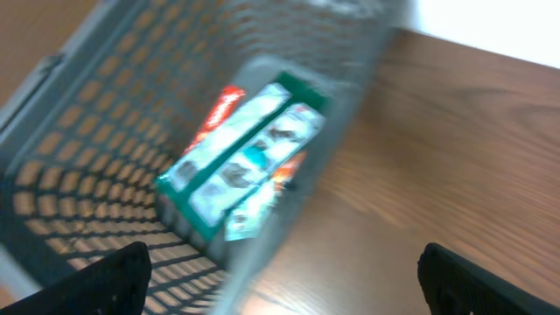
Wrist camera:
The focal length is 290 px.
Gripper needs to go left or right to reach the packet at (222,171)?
Left

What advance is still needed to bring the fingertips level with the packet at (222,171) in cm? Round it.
31 centimeters

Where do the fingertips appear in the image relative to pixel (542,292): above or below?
Above

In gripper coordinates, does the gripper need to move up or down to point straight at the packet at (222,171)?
Down

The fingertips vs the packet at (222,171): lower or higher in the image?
Lower

